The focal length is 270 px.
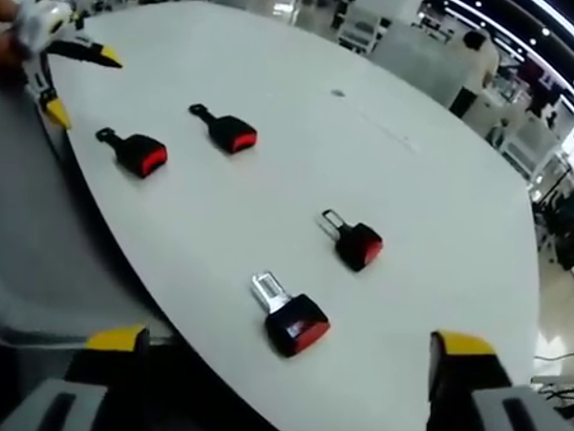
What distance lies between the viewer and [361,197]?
1.324ft

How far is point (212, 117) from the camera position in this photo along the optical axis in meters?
0.43

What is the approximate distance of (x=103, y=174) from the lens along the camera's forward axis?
0.994ft

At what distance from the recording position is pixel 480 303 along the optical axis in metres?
0.34

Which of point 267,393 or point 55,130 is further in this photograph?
point 55,130

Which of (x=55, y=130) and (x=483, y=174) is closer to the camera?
(x=55, y=130)

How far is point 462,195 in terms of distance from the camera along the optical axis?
518mm

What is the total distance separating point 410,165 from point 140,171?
1.632 feet

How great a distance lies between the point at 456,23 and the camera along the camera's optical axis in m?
3.25

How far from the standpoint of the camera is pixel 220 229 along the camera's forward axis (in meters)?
0.30

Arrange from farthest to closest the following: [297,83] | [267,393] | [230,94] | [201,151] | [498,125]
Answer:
[498,125], [297,83], [230,94], [201,151], [267,393]

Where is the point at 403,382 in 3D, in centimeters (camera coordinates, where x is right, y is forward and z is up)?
(13.1, 23.6, -18.4)

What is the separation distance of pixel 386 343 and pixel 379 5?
5.49 metres

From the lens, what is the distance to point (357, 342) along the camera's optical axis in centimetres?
25.8

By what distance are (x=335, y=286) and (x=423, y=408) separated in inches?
7.44

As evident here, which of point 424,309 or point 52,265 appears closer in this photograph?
point 52,265

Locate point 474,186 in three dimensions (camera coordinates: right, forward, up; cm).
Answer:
(48.5, 56.9, 7.5)

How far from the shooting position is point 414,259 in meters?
0.35

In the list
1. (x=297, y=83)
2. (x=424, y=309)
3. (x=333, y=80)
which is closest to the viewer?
(x=424, y=309)

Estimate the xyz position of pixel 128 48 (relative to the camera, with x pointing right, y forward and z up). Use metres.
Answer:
(-0.483, 0.604, 0.518)

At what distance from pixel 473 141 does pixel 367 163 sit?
26.54 inches

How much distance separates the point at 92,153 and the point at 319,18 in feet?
16.71

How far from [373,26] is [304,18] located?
2161 mm
